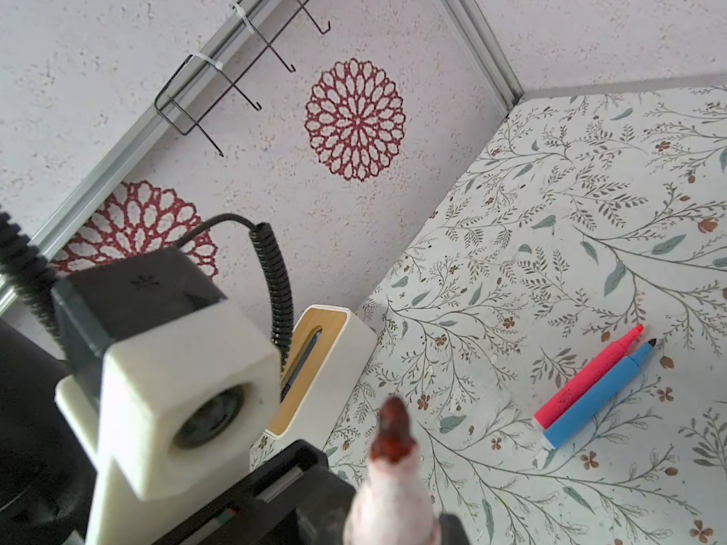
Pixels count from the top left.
From this vantage point, how far off is the white-and-red pen at x=389, y=520?
=> About 6 centimetres from the camera.
Which is further off, the blue pen at x=598, y=398 or pixel x=725, y=128?
=> pixel x=725, y=128
So how far away from us is pixel x=272, y=507 in this picture?
=> 15 centimetres or so.
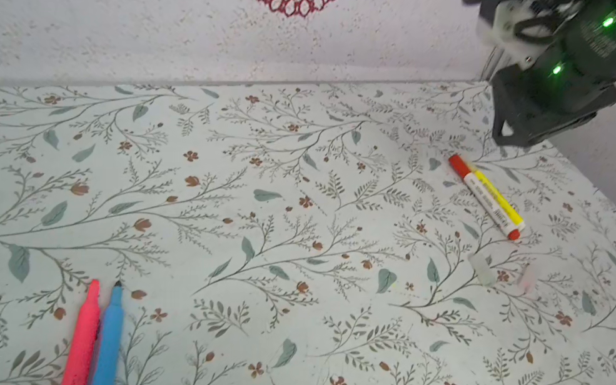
From this vantage point, how far off is the table at x=365, y=220?
=> About 49 centimetres from the camera.
Which is further off, pixel x=181, y=355 or pixel x=120, y=204?
=> pixel x=120, y=204
So how far away from us is pixel x=274, y=85 in this picture?
=> 64 centimetres or so.
